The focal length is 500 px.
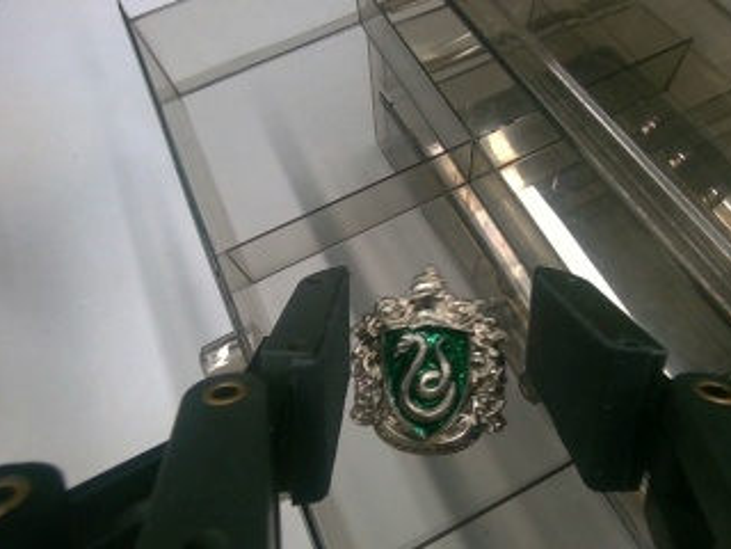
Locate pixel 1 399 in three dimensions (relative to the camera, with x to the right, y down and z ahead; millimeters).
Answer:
(-137, 47, 192)

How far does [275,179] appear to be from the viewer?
0.228m

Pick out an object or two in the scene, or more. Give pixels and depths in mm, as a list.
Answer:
- green crest badge [426, 374]: 93 mm

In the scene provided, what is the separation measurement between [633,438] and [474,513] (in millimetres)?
109

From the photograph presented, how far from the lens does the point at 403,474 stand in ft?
0.557

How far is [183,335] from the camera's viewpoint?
7.81 inches

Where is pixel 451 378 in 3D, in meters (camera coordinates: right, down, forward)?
(0.016, 0.020, 0.093)

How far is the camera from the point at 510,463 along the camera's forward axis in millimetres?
168

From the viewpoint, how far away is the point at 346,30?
0.878 feet

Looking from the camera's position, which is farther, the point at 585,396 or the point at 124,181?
the point at 124,181

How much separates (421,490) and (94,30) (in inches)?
11.42

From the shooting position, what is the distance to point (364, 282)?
0.665 ft

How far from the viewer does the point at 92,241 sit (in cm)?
22.0

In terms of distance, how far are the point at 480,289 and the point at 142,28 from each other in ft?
0.467

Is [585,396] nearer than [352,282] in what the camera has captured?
Yes

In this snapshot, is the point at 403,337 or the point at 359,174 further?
the point at 359,174

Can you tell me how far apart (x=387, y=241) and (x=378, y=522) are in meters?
0.107

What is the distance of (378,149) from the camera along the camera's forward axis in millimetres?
232
